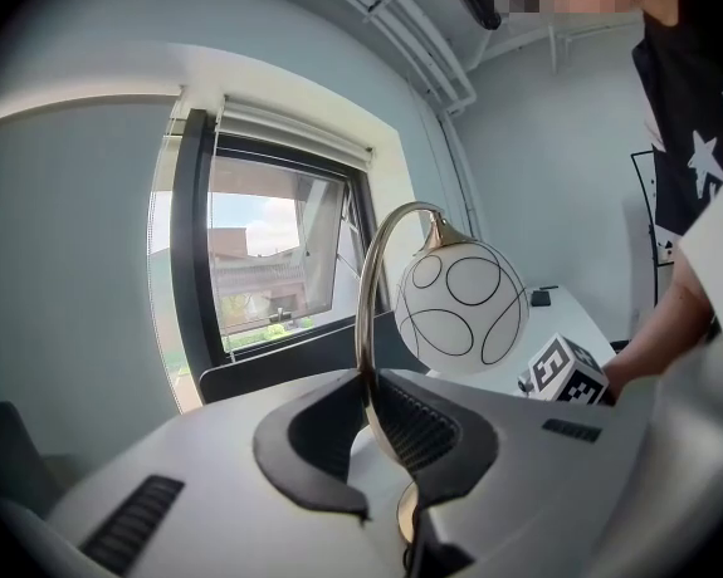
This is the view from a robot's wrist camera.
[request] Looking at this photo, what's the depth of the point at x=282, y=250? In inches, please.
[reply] 29.5 inches.
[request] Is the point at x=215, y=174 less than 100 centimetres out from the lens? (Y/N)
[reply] Y.
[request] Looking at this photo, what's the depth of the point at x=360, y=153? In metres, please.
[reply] 0.792 metres.
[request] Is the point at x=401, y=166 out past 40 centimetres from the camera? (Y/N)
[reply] Y.
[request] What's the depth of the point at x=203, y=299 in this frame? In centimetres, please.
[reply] 43.2 centimetres.
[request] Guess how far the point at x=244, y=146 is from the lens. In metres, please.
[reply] 0.514 metres.
